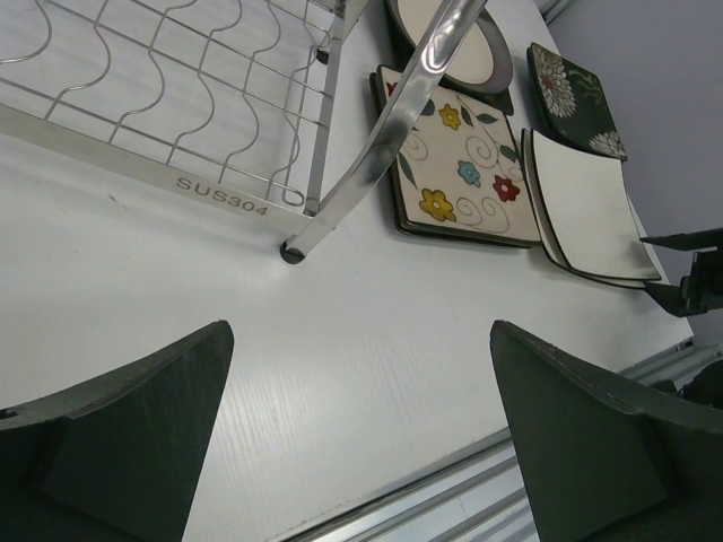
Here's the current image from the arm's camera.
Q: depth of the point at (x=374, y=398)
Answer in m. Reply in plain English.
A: Relative to the camera, the point at (x=374, y=398) sits at a depth of 0.391m.
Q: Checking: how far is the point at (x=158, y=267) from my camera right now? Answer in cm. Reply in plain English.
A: From where the picture was taken, the point at (x=158, y=267) is about 33.6cm away.
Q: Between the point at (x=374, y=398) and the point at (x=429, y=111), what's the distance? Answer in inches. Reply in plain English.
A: In the real scene, the point at (x=374, y=398) and the point at (x=429, y=111) are separated by 13.7in, point to point.
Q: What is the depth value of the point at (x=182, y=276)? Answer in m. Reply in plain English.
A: The point at (x=182, y=276) appears at a camera distance of 0.343m.
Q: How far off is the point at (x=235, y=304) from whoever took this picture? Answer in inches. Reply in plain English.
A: Looking through the camera, the point at (x=235, y=304) is about 14.0in away.
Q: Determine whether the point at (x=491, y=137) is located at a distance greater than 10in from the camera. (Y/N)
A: Y
